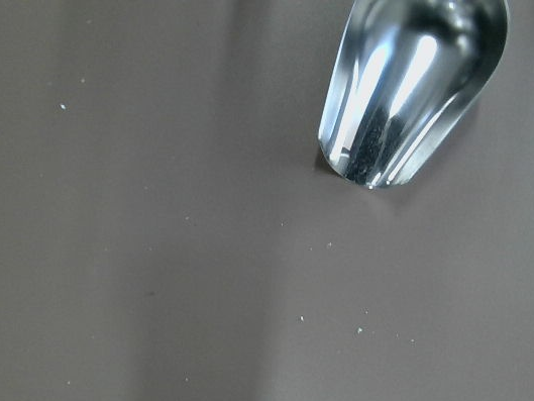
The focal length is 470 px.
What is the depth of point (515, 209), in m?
0.320
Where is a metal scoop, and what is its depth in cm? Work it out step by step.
Pixel: (417, 60)
Endpoints: (335, 67), (472, 103)
Apparent size = sqrt((472 - 335)^2 + (103 - 67)^2) = 142 px
True size ≈ 8.9 cm
Distance = focal length * true size / apparent size = 470 * 8.9 / 142 = 29.5 cm
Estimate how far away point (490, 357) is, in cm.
31.9
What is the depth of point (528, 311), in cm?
31.9
